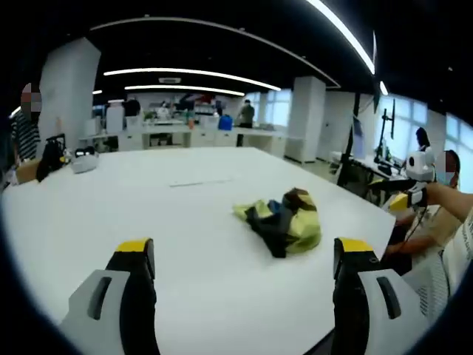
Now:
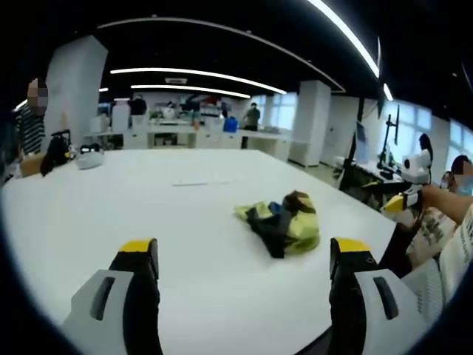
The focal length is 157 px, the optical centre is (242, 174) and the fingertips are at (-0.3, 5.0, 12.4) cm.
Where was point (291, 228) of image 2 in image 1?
[292, 227]
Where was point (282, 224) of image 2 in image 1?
[282, 222]
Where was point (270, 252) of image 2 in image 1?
[271, 252]
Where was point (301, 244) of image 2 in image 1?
[303, 242]
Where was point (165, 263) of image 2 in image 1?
[162, 263]
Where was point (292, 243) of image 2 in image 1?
[293, 242]
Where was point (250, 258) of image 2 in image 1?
[250, 258]
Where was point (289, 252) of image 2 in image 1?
[290, 251]
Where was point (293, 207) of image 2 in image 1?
[293, 205]
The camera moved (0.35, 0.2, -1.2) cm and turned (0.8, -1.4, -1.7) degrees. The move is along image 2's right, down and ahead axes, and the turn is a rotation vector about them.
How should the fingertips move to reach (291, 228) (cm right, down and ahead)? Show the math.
Same point in image 1: (292, 227)
Lens distortion: small
Without the rotation = (292, 227) rotated by (-0.8, 1.4, 1.7) degrees = (295, 231)
Parallax in x = 295 - 291 = 4 px, too small to triangulate
Estimated depth ≈ 30.9 cm
Right of the camera ≈ 10.4 cm
Down from the camera ≈ 11.5 cm
From the fingertips = (right, down, depth) - fingertips = (10.4, 11.5, 30.9) - (-0.3, 5.0, 12.4) = (10.7, 6.5, 18.5) cm
If I closed now, would that point be between the fingertips? no
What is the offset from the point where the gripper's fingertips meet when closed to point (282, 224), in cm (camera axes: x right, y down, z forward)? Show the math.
Same point in image 1: (282, 222)
Lens distortion: small
Without the rotation = (282, 222) rotated by (-0.8, 1.4, 1.7) degrees = (285, 226)
Parallax in x = 285 - 282 = 3 px, too small to triangulate
Estimated depth ≈ 30.4 cm
Right of the camera ≈ 8.1 cm
Down from the camera ≈ 10.1 cm
From the fingertips = (right, down, depth) - fingertips = (8.1, 10.1, 30.4) - (-0.3, 5.0, 12.4) = (8.4, 5.1, 18.0) cm
If I closed now, would that point be between the fingertips? no
